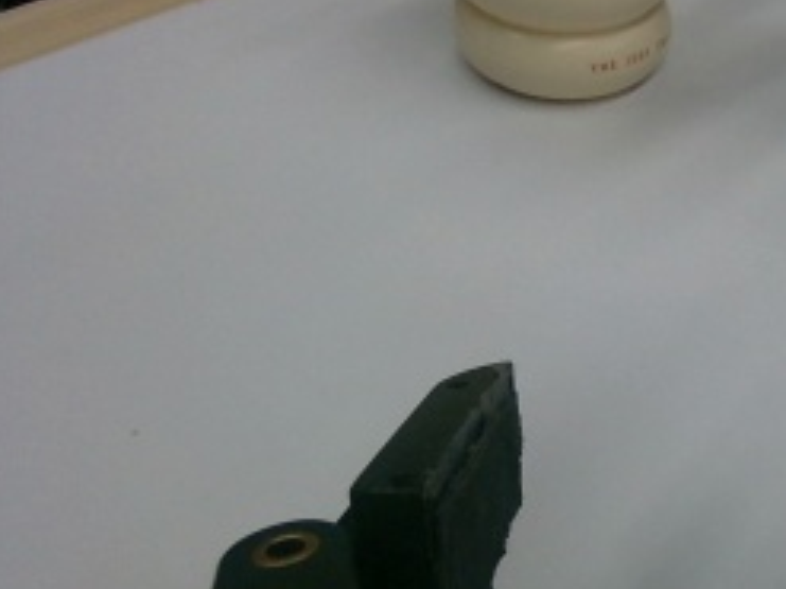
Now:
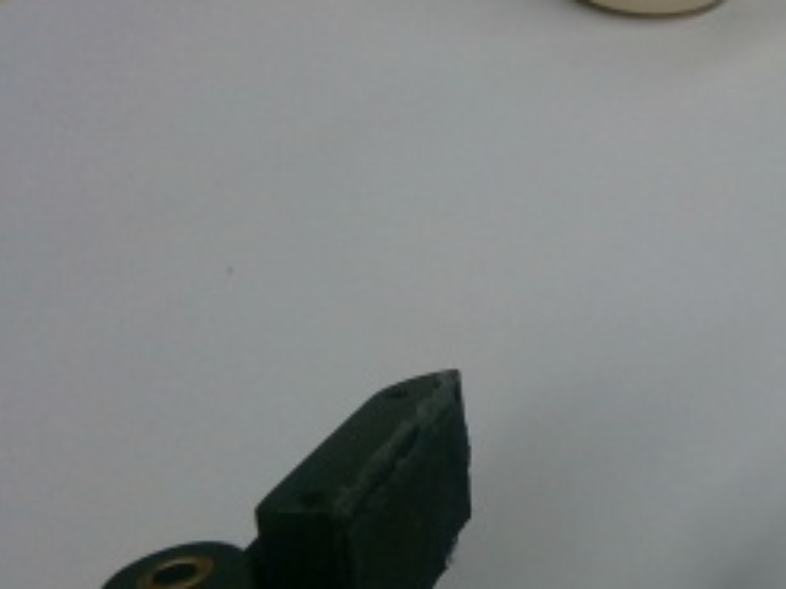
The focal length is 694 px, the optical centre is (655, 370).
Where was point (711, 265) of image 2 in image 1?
[643, 388]
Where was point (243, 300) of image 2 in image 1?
[151, 469]
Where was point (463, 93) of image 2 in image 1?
[380, 203]
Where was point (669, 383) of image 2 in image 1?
[605, 529]
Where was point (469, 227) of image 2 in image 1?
[391, 362]
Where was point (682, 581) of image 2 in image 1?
out of view
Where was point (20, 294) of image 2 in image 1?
out of view
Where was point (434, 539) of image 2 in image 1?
on the gripper
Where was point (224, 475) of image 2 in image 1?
out of view
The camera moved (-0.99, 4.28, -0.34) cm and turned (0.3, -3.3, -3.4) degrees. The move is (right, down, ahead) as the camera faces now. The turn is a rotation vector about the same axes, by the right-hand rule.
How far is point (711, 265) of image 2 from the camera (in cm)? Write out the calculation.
Match in image 1: (643, 388)
Lens distortion: small
Without the rotation = (643, 388) rotated by (-0.3, 3.3, 3.4) degrees = (682, 392)
Parallax in y = 392 − 265 = 127 px
Pixels from centre = 392 − 370 = 22 px
Depth = (focal length × move down − pixels from centre × move ahead) ÷ parallax = (694 × 4.28 − 22 × (-0.34)) ÷ 127 = (2970.32 − (-7.48)) ÷ 127 = 2977.8 ÷ 127 = 23.4 cm
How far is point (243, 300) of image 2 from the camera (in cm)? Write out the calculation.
Match in image 1: (151, 469)
Lens distortion: small
Without the rotation = (151, 469) rotated by (-0.3, 3.3, 3.4) degrees = (205, 441)
Parallax in y = 441 − 300 = 141 px
Pixels from centre = 441 − 370 = 71 px
Depth = (focal length × move down − pixels from centre × move ahead) ÷ parallax = (694 × 4.28 − 71 × (-0.34)) ÷ 141 = (2970.32 − (-24.14)) ÷ 141 = 2994.46 ÷ 141 = 21.2 cm
